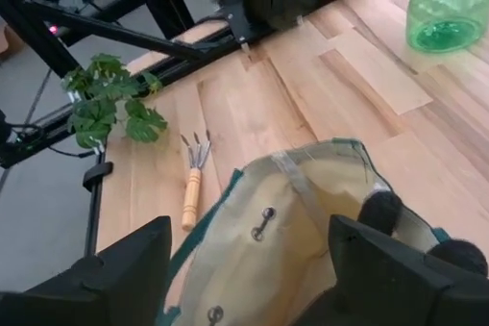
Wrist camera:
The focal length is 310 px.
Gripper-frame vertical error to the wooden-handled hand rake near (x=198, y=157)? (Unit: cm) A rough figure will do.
down by 8cm
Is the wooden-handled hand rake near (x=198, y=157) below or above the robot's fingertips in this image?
above
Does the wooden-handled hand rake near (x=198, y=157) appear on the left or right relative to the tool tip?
left
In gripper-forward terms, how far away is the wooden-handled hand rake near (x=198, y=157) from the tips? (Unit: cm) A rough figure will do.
34cm
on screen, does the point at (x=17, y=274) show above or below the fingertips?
below
